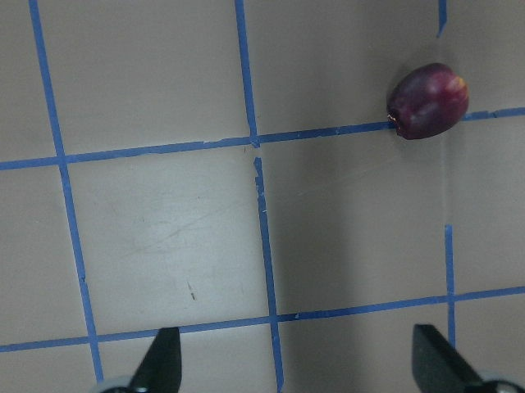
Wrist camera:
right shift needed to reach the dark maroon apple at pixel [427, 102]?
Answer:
yep
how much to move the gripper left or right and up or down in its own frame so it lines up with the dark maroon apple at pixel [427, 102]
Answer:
Aligning the claw with the dark maroon apple at pixel [427, 102] in the tool frame takes 165 mm right and 132 mm up.
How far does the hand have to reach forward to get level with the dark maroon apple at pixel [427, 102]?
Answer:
Along where the gripper points, the separation between its tips and the dark maroon apple at pixel [427, 102] is 276 mm.
